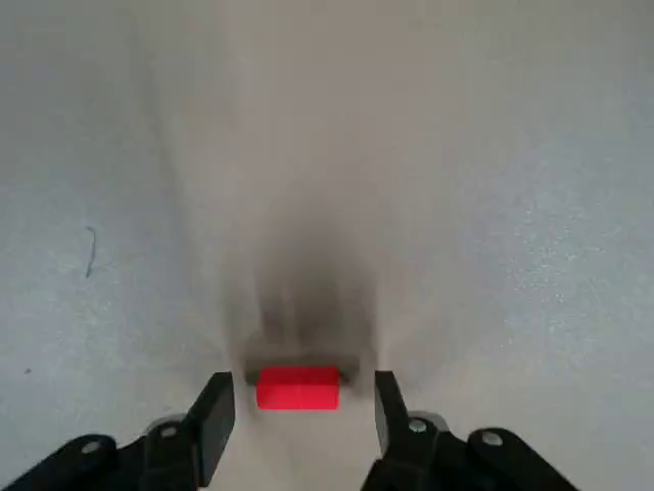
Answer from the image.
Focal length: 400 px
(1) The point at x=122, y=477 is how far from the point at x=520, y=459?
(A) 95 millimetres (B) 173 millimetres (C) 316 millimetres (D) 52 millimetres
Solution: (A) 95 millimetres
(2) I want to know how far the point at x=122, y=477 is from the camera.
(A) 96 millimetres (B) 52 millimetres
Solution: (A) 96 millimetres
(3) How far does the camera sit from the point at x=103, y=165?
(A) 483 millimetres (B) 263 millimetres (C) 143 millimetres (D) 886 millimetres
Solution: (C) 143 millimetres
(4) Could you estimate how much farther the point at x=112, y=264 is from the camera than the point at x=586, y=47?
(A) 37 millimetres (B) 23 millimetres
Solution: (B) 23 millimetres
